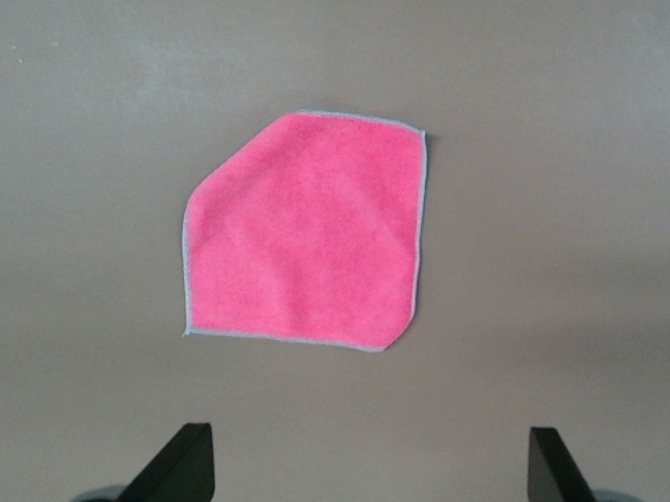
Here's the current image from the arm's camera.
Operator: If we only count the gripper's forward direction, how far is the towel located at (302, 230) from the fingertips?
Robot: 38.1 centimetres or so.
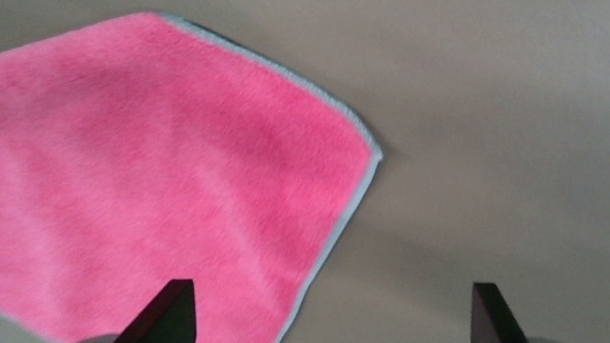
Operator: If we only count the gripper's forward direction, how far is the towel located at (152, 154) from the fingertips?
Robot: 10.0 centimetres or so.
